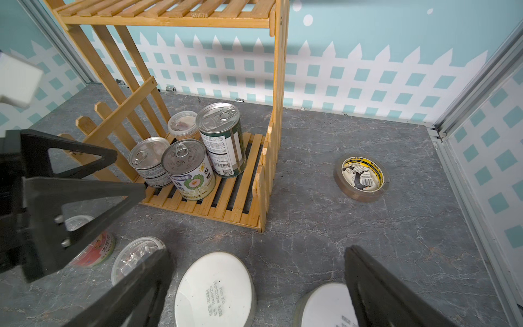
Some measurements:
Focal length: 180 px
Query: Check which is nearer my gripper tips — the white-lidded jar at pixel (182,126) or the paper-labelled metal tin at pixel (218,124).
Result: the paper-labelled metal tin
Query: How far forward must the end effector still travel before its fingertips draw level with the tape roll at pixel (358,169)? Roughly is fine.
Result: 11 in
Query: Horizontal alignment with the tape roll at pixel (358,169) requires moving which way, left or right?
Result: right
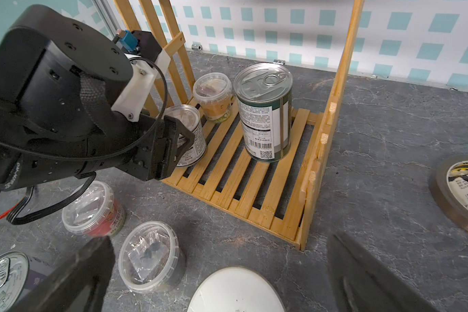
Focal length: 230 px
Query: How far forward must the end effector still travel before its fingertips draw level with the paper-labelled metal tin at pixel (263,83)? Roughly is fine.
Result: 9 in
Query: Horizontal alignment with the paper-labelled metal tin at pixel (263,83) requires moving which way, left or right?
Result: right
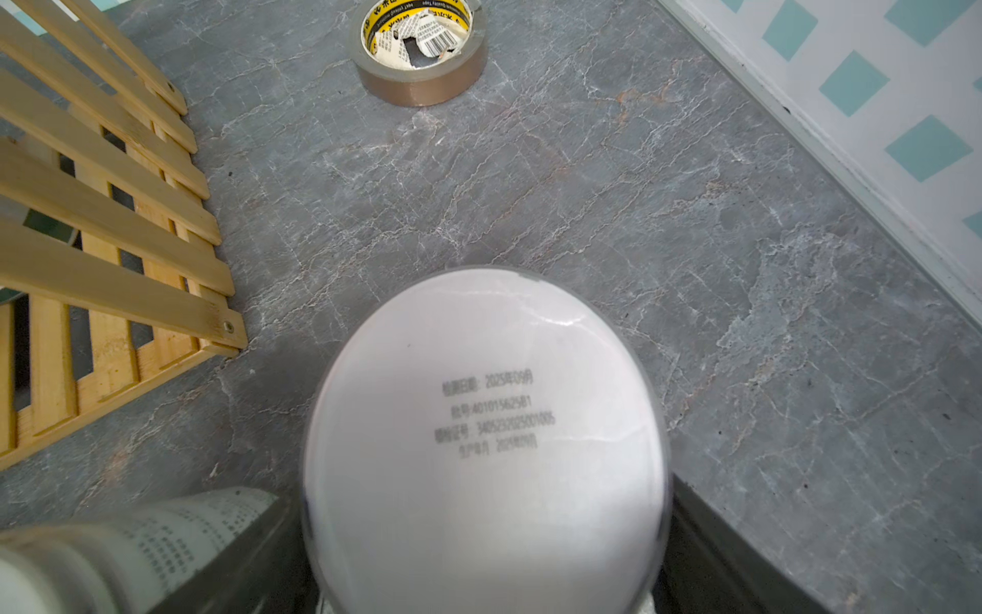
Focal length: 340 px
Query: How far forward must the end effector still travel before its fingertips draw level with the tape roll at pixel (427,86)? Roughly is fine.
Result: 8 in
Query: Horizontal alignment with the tape roll requires moving which way, left or right?
Result: left
